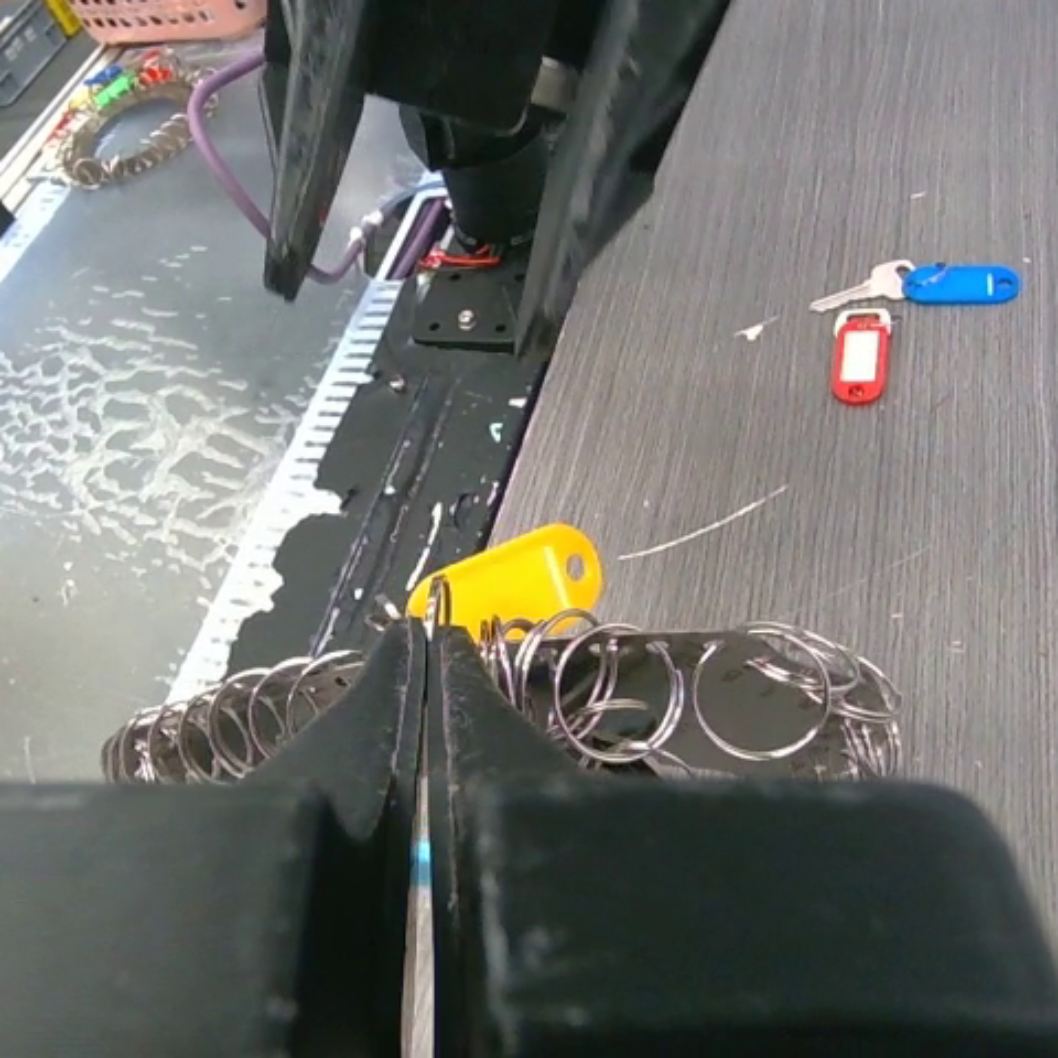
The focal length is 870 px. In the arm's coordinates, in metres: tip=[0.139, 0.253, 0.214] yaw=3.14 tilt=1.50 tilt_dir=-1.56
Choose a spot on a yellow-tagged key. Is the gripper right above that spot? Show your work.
Yellow-tagged key: pixel (536, 574)
Where the gripper would land: (572, 908)
Offset right in the image ≈ 0.019 m (measured parallel to the ground, though from here the point appears left of the landing spot)
Offset up in the image ≈ 0.017 m
Image right, in the arm's axes = (cos(yaw), sin(yaw)) = (cos(3.14), sin(3.14)) = (-1.000, 0.002)
Image up, in the arm's axes = (-sin(yaw), cos(yaw)) = (-0.002, -1.000)
Move = offset right × image right + offset up × image up = 0.019 × (-1.000, 0.002) + 0.017 × (-0.002, -1.000) = (-0.019, -0.017) m
New position = tip + move = (0.139, 0.253) + (-0.019, -0.017) = (0.120, 0.236) m
Distance to move = √((-0.019)² + (-0.017)²) = 0.025 m
Lined up (within 0.02 m)? 0.025 ≥ 0.02, so no
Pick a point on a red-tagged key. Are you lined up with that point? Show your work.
Red-tagged key: pixel (860, 329)
Where the gripper would land: (572, 908)
Offset right in the image ≈ 0.162 m
Offset up in the image ≈ 0.244 m
Image right, in the arm's axes = (cos(yaw), sin(yaw)) = (cos(3.14), sin(3.14)) = (-1.000, 0.002)
Image up, in the arm's axes = (-sin(yaw), cos(yaw)) = (-0.002, -1.000)
Move = offset right × image right + offset up × image up = 0.162 × (-1.000, 0.002) + 0.244 × (-0.002, -1.000) = (-0.162, -0.244) m
New position = tip + move = (0.139, 0.253) + (-0.162, -0.244) = (-0.023, 0.009) m
Distance to move = √((-0.162)² + (-0.244)²) = 0.293 m
Lined up (within 0.02 m)? 0.293 ≥ 0.02, so no
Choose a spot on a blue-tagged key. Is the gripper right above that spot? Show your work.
Blue-tagged key: pixel (933, 285)
Where the gripper would land: (572, 908)
Offset right in the image ≈ 0.201 m
Offset up in the image ≈ 0.265 m
Image right, in the arm's axes = (cos(yaw), sin(yaw)) = (cos(3.14), sin(3.14)) = (-1.000, 0.002)
Image up, in the arm's axes = (-sin(yaw), cos(yaw)) = (-0.002, -1.000)
Move = offset right × image right + offset up × image up = 0.201 × (-1.000, 0.002) + 0.265 × (-0.002, -1.000) = (-0.202, -0.265) m
New position = tip + move = (0.139, 0.253) + (-0.202, -0.265) = (-0.063, -0.012) m
Distance to move = √((-0.202)² + (-0.265)²) = 0.333 m
Lined up (within 0.02 m)? 0.333 ≥ 0.02, so no
